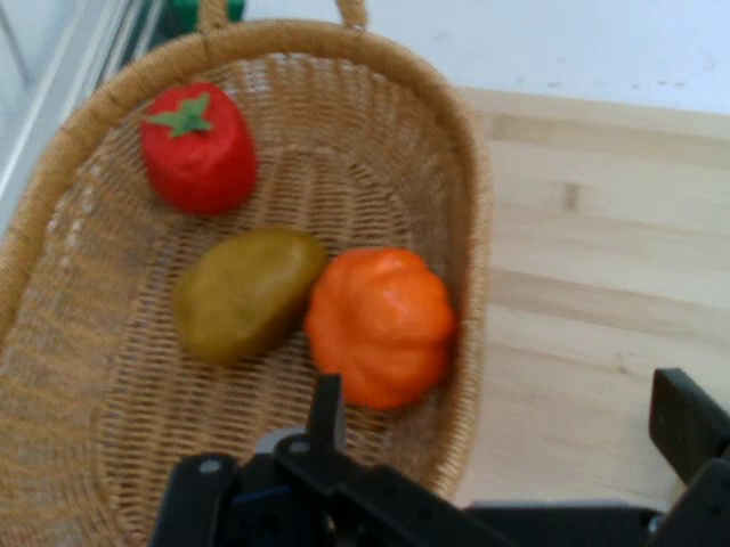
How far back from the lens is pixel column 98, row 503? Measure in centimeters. about 36.7 centimeters
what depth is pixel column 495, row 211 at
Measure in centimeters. about 43.6 centimeters
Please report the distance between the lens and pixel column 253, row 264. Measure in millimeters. about 366 millimeters
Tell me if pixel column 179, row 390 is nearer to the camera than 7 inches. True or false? false
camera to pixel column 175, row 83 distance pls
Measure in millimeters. about 443 millimeters
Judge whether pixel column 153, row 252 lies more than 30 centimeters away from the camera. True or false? true
